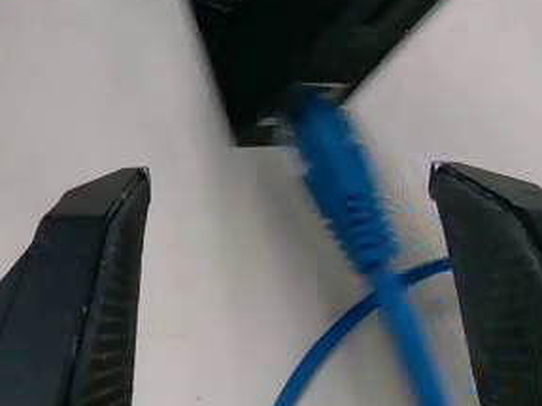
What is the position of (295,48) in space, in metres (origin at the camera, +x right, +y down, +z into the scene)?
(0.005, -0.029, 0.137)

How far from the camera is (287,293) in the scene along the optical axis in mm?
243

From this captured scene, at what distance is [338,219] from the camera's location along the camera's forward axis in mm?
159

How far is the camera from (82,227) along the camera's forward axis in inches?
3.03

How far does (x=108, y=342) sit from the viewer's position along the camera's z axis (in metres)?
0.071

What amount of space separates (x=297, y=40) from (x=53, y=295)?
0.081 metres

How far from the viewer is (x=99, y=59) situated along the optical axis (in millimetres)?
317

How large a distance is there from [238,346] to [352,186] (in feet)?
0.321

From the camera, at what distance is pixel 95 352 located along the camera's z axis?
0.219 feet

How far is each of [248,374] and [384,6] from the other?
13.7cm

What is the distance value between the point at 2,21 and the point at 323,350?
216 millimetres

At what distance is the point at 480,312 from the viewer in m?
0.090

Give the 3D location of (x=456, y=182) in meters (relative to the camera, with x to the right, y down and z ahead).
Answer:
(0.024, -0.003, 0.098)

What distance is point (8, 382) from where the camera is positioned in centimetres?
6.2

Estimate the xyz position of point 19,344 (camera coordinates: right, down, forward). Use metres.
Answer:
(-0.021, 0.012, 0.065)

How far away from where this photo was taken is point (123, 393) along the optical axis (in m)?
0.077
